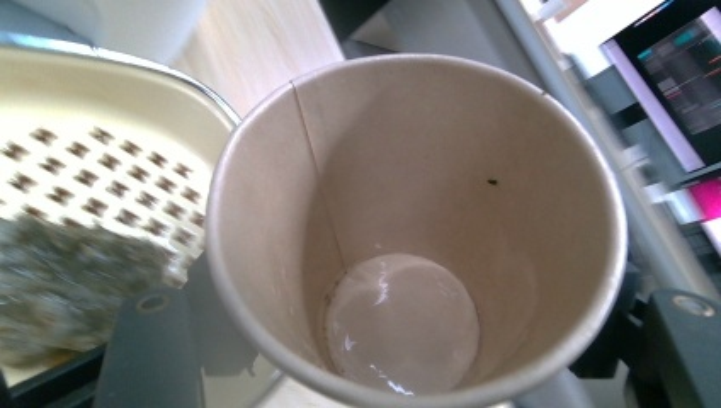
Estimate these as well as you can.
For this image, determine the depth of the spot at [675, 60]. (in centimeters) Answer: 154.2 centimeters
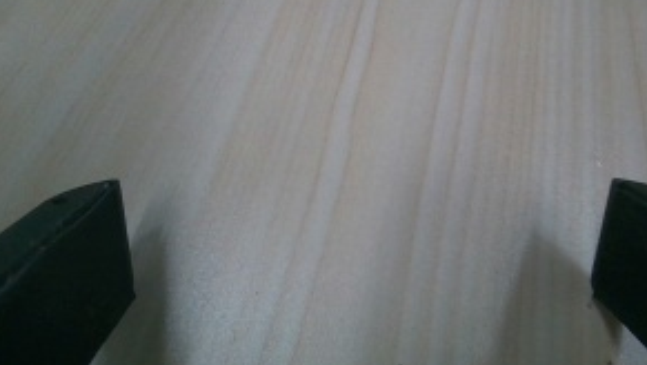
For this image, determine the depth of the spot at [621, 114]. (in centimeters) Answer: 11.9 centimeters
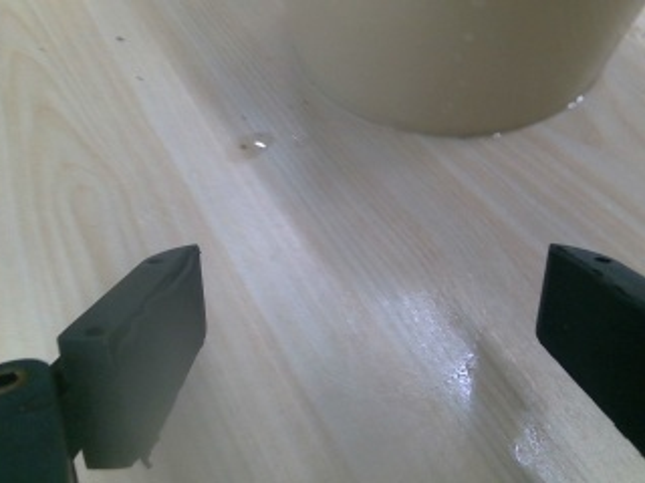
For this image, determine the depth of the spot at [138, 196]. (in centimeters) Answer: 16.0 centimeters
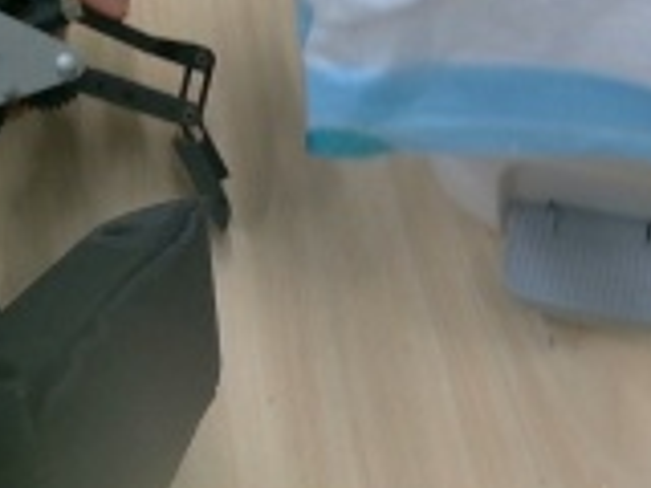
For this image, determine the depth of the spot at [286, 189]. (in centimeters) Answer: 38.2 centimeters
